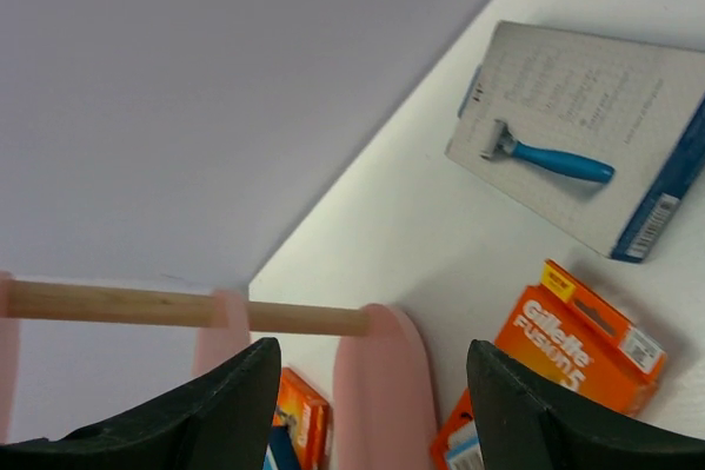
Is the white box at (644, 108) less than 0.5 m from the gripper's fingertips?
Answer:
Yes
